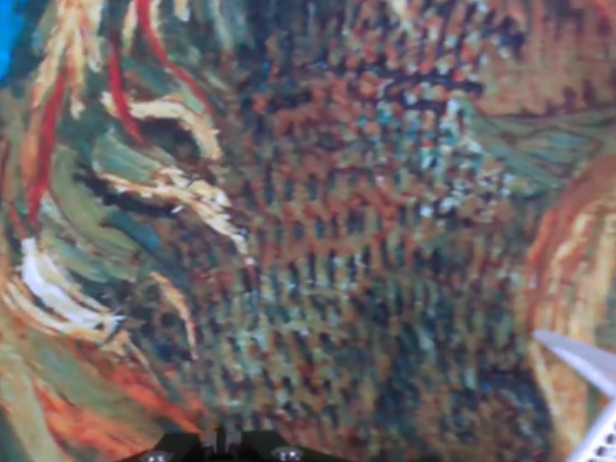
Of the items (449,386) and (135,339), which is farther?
(449,386)

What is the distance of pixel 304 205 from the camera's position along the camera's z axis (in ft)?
0.912

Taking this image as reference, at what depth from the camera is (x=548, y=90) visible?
0.969 feet

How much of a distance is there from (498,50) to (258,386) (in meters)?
0.153

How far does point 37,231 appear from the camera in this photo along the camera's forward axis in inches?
10.11

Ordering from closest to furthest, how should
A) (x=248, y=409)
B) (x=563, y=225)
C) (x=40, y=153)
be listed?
(x=40, y=153)
(x=248, y=409)
(x=563, y=225)

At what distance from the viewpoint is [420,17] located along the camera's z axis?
0.282 meters

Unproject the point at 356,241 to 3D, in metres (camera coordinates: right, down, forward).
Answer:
(0.018, 0.004, 0.283)

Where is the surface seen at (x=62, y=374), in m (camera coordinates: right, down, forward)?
(-0.088, 0.052, 0.262)

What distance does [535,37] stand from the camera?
0.293m

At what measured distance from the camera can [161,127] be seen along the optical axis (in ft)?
0.864

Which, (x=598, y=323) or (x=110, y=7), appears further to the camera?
(x=598, y=323)

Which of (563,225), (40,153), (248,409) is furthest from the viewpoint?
(563,225)

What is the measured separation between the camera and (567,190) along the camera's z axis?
301 millimetres

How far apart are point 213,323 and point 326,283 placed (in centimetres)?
4.5

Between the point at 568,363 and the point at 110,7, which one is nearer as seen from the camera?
the point at 110,7

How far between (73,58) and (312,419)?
15.8 centimetres

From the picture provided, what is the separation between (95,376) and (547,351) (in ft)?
0.573

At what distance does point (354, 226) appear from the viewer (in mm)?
283

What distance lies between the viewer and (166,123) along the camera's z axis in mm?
264

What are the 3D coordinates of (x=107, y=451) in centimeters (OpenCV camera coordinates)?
(-7.4, 8.1, 26.8)

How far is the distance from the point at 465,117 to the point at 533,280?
69mm

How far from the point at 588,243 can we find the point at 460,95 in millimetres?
78
